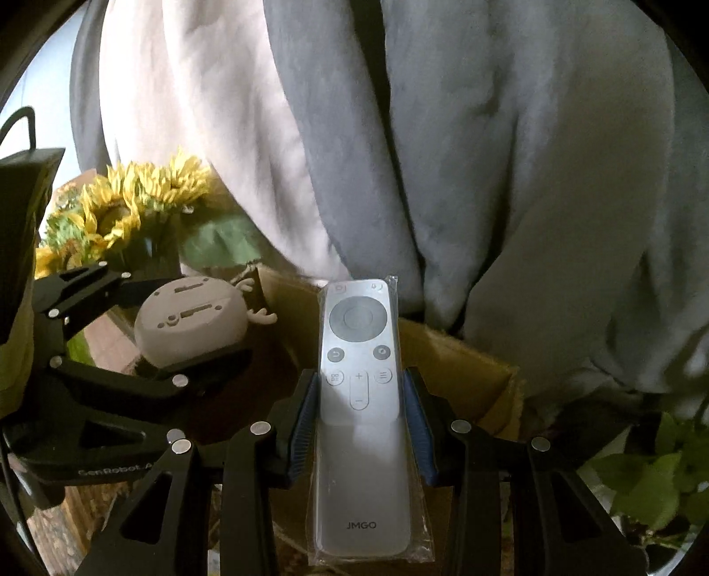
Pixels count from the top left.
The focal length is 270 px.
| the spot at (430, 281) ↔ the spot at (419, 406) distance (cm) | 15.0 |
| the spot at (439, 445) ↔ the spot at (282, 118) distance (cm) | 32.5 |
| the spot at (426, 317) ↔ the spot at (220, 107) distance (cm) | 29.9 |
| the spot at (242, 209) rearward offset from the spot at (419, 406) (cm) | 18.2 |
